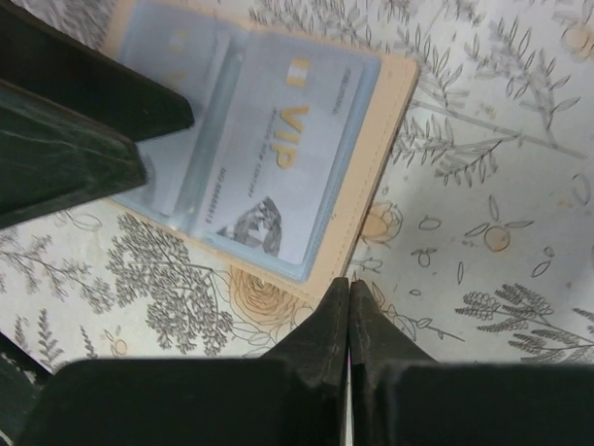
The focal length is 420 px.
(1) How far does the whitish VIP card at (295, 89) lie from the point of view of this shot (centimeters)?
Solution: 17.4 cm.
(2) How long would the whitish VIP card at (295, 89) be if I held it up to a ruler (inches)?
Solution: 3.5 in.
